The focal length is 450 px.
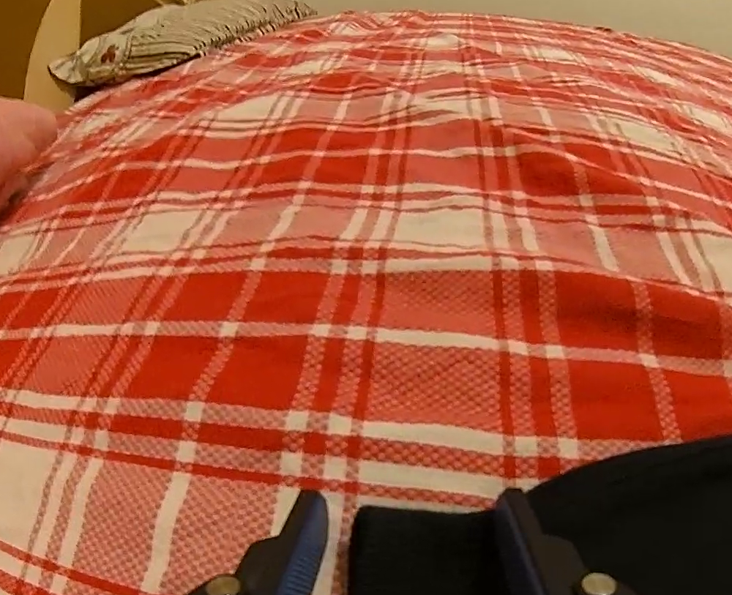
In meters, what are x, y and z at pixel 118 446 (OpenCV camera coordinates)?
(-0.090, 0.049, 0.137)

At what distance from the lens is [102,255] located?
0.234 meters

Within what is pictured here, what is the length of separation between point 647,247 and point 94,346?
0.267 m

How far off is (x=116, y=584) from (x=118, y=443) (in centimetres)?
5.2

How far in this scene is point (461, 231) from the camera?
20.7 centimetres

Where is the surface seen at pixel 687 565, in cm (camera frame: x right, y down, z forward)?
(9.7, 7.6, 9.1)

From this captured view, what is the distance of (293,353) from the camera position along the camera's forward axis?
0.160 m

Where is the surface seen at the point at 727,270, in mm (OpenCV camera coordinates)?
(185, -25, 177)

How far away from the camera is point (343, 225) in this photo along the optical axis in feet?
0.719

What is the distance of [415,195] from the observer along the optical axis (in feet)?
0.771

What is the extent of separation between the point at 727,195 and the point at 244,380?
32.9cm

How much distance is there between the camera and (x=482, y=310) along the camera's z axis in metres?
0.168

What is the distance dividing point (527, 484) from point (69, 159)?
1.686 ft

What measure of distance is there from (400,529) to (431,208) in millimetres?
159

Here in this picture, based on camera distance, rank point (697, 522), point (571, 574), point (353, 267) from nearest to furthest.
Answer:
point (571, 574)
point (697, 522)
point (353, 267)

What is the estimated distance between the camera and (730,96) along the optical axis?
508 mm

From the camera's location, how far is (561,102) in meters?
0.347

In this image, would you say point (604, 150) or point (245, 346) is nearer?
point (245, 346)

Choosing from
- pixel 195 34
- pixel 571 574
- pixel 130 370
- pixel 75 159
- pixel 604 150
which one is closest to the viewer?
pixel 571 574

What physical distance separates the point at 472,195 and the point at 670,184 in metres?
0.144

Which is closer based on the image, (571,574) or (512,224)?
(571,574)

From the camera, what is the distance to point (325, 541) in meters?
0.106

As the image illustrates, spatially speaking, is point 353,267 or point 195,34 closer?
point 353,267
